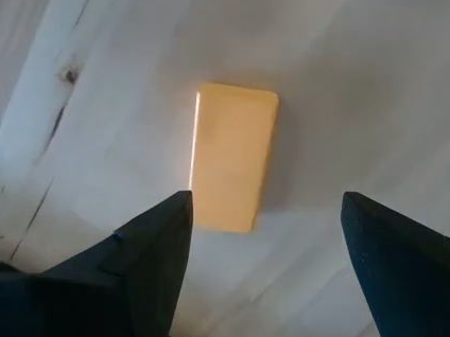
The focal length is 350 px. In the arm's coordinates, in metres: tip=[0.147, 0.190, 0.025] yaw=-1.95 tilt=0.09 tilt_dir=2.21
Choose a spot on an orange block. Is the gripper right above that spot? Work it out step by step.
Orange block: pixel (236, 110)
Going straight down, the gripper lands at: (272, 167)
Gap right in the picture ~ -0.014 m
Gap up in the picture ~ 0.024 m
Picture right, in the arm's axes = (cos(yaw), sin(yaw)) = (cos(-1.95), sin(-1.95)) = (-0.370, -0.929)
Picture up, in the arm's axes = (-sin(yaw), cos(yaw)) = (0.929, -0.370)
Move = gap right * picture right + gap up * picture up = -0.014 * (-0.370, -0.929) + 0.024 * (0.929, -0.370) = (0.027, 0.004) m
Goal = tip + move = (0.147, 0.190) + (0.027, 0.004) = (0.174, 0.194) m
Length of the move = sqrt(0.027**2 + 0.004**2) = 0.027 m
Lined up (within 0.02 m)? 0.027 >= 0.02, so no
